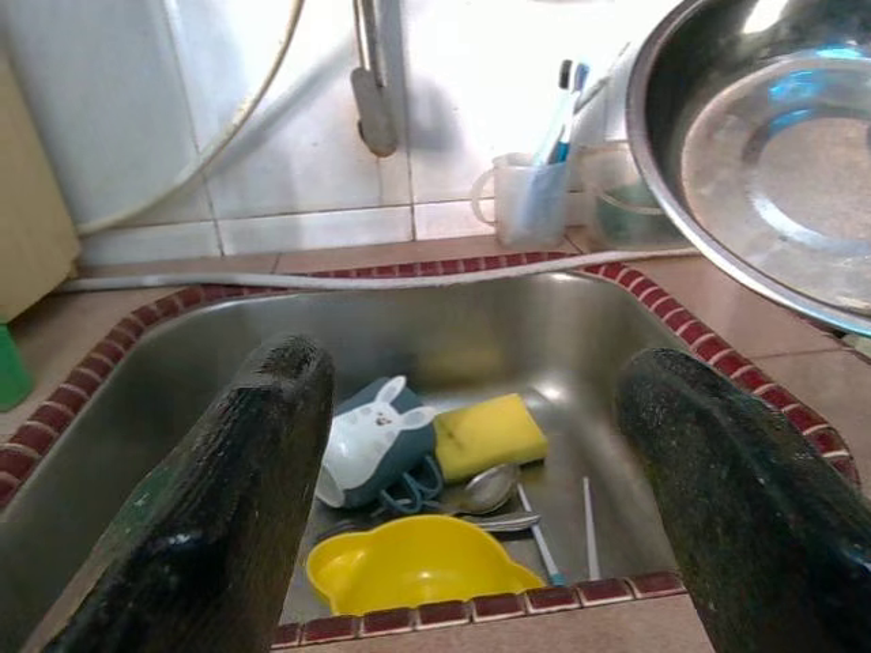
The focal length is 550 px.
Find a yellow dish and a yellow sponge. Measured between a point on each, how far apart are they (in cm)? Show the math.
Yellow dish: at (410, 563), depth ≈ 35.6 cm
Yellow sponge: at (491, 431), depth ≈ 48.8 cm
Difference in the image plane ≈ 9.0 cm
Depth difference = 48.8 - 35.6 = 13.2 cm
Total distance = √(difference in the image plane² + depth difference²) = √(9.0² + 13.2²) = 16.0 cm
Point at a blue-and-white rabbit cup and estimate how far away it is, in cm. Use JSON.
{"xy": [368, 442], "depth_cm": 42.9}
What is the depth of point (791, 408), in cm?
28.9
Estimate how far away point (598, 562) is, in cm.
38.7
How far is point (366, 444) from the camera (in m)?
0.428
